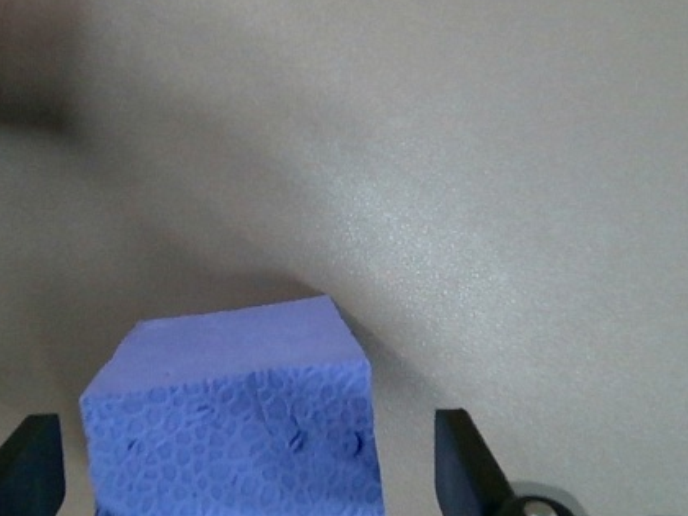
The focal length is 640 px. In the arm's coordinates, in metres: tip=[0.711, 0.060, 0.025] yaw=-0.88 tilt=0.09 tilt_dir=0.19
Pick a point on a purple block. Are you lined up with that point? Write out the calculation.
Purple block: pixel (228, 421)
Where the gripper would land: (249, 421)
Gap right in the picture ~ -0.003 m
Gap up in the picture ~ 0.014 m
Picture right, in the arm's axes = (cos(yaw), sin(yaw)) = (cos(-0.88), sin(-0.88)) = (0.637, -0.771)
Picture up, in the arm's axes = (-sin(yaw), cos(yaw)) = (0.771, 0.637)
Move = gap right * picture right + gap up * picture up = -0.003 * (0.637, -0.771) + 0.014 * (0.771, 0.637) = (0.009, 0.011) m
Goal = tip + move = (0.711, 0.060) + (0.009, 0.011) = (0.720, 0.071) m
Length of the move = sqrt(0.009**2 + 0.011**2) = 0.014 m
Lined up (within 0.02 m)? 0.014 < 0.02, so yes
